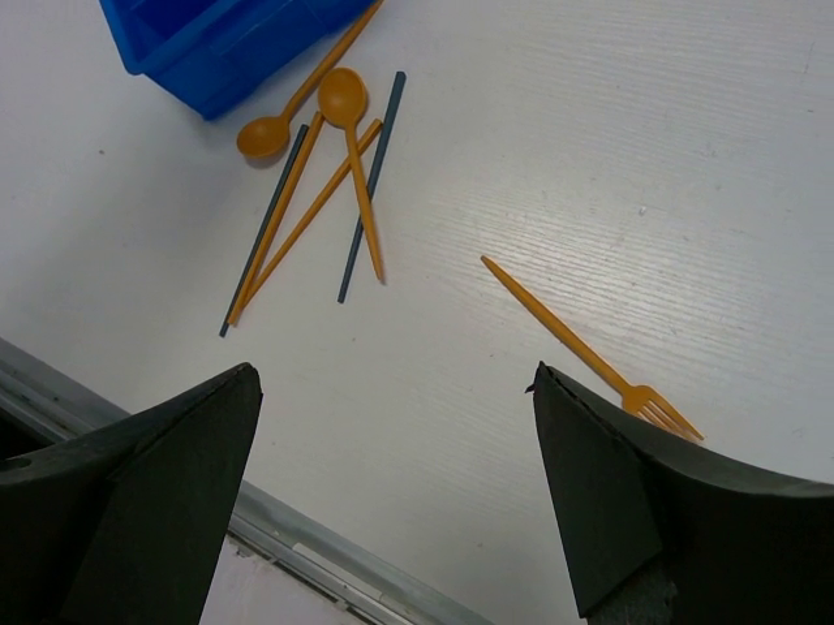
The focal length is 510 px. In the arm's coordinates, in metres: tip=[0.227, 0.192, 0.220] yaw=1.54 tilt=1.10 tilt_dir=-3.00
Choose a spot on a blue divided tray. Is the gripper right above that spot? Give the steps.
Blue divided tray: at (206, 51)
Where the gripper would land: (504, 400)
Error right in the picture ~ -0.209 m
Error up in the picture ~ 0.260 m
Picture right, in the arm's axes = (cos(yaw), sin(yaw)) = (cos(1.54), sin(1.54)) = (0.031, 1.000)
Picture up, in the arm's axes = (-sin(yaw), cos(yaw)) = (-1.000, 0.031)
Move = error right * picture right + error up * picture up = -0.209 * (0.031, 1.000) + 0.260 * (-1.000, 0.031) = (-0.266, -0.201) m
New position = tip + move = (0.227, 0.192) + (-0.266, -0.201) = (-0.039, -0.009) m
Distance to move = sqrt((-0.266)**2 + (-0.201)**2) = 0.333 m
Lined up (within 0.02 m)? 0.333 >= 0.02, so no
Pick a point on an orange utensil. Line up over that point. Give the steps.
Orange utensil: at (644, 402)
Where the gripper would land: (504, 400)
Error right in the picture ~ 0.086 m
Error up in the picture ~ -0.001 m
Picture right, in the arm's axes = (cos(yaw), sin(yaw)) = (cos(1.54), sin(1.54)) = (0.031, 1.000)
Picture up, in the arm's axes = (-sin(yaw), cos(yaw)) = (-1.000, 0.031)
Move = error right * picture right + error up * picture up = 0.086 * (0.031, 1.000) + (-0.001) * (-1.000, 0.031) = (0.004, 0.086) m
New position = tip + move = (0.227, 0.192) + (0.004, 0.086) = (0.231, 0.278) m
Distance to move = sqrt(0.004**2 + 0.086**2) = 0.086 m
Lined up before moving (within 0.02 m)? 0.086 >= 0.02, so no
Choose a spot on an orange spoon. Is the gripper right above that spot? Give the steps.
Orange spoon: at (343, 94)
Where the gripper would land: (504, 400)
Error right in the picture ~ -0.119 m
Error up in the picture ~ 0.238 m
Picture right, in the arm's axes = (cos(yaw), sin(yaw)) = (cos(1.54), sin(1.54)) = (0.031, 1.000)
Picture up, in the arm's axes = (-sin(yaw), cos(yaw)) = (-1.000, 0.031)
Move = error right * picture right + error up * picture up = -0.119 * (0.031, 1.000) + 0.238 * (-1.000, 0.031) = (-0.242, -0.112) m
New position = tip + move = (0.227, 0.192) + (-0.242, -0.112) = (-0.015, 0.080) m
Distance to move = sqrt((-0.242)**2 + (-0.112)**2) = 0.267 m
Lined up (within 0.02 m)? 0.267 >= 0.02, so no
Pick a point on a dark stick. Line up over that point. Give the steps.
Dark stick: at (398, 87)
Where the gripper would land: (504, 400)
Error right in the picture ~ -0.077 m
Error up in the picture ~ 0.243 m
Picture right, in the arm's axes = (cos(yaw), sin(yaw)) = (cos(1.54), sin(1.54)) = (0.031, 1.000)
Picture up, in the arm's axes = (-sin(yaw), cos(yaw)) = (-1.000, 0.031)
Move = error right * picture right + error up * picture up = -0.077 * (0.031, 1.000) + 0.243 * (-1.000, 0.031) = (-0.245, -0.069) m
New position = tip + move = (0.227, 0.192) + (-0.245, -0.069) = (-0.018, 0.123) m
Distance to move = sqrt((-0.245)**2 + (-0.069)**2) = 0.255 m
Lined up before moving (within 0.02 m)? 0.255 >= 0.02, so no
